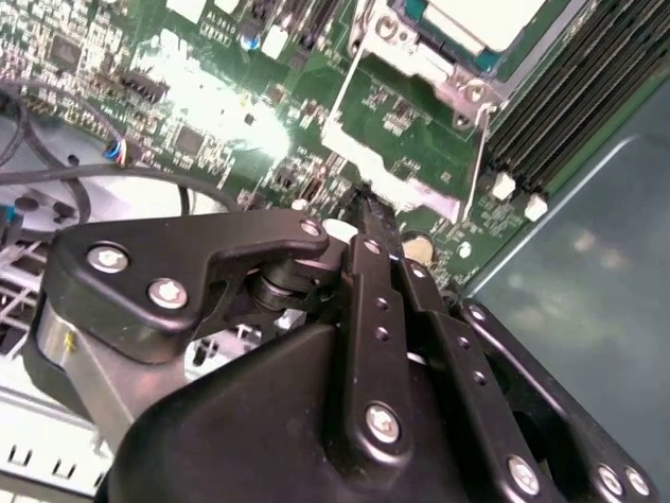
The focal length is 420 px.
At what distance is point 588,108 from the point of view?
182 millimetres

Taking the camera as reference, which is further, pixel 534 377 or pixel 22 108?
pixel 22 108

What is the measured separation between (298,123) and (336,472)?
0.517 feet

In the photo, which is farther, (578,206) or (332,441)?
(578,206)

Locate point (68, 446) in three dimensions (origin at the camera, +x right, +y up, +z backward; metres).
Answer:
(-0.116, -0.085, -0.182)

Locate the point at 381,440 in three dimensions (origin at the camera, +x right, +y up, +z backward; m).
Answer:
(0.007, -0.028, -0.062)

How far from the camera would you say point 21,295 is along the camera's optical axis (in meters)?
0.185

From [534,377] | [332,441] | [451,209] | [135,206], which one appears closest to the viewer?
[332,441]

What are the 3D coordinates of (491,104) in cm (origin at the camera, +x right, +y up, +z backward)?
(6.8, 6.4, -18.2)

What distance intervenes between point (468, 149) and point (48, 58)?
0.188 metres

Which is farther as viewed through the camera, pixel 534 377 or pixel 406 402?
pixel 534 377

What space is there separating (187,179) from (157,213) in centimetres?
4.5

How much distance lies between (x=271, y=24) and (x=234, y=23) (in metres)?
0.022

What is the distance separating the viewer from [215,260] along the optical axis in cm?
8.9

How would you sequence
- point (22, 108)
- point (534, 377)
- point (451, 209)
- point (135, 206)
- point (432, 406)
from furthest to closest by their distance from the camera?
point (135, 206) → point (22, 108) → point (451, 209) → point (534, 377) → point (432, 406)

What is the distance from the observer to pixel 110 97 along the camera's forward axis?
18.3cm

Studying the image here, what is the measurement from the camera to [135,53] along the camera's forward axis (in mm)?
174

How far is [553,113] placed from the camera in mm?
184

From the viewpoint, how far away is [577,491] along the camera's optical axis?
82 millimetres

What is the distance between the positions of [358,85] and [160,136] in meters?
0.094

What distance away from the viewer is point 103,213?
0.755 ft

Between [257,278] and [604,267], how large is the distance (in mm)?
140

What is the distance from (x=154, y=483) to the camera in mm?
50
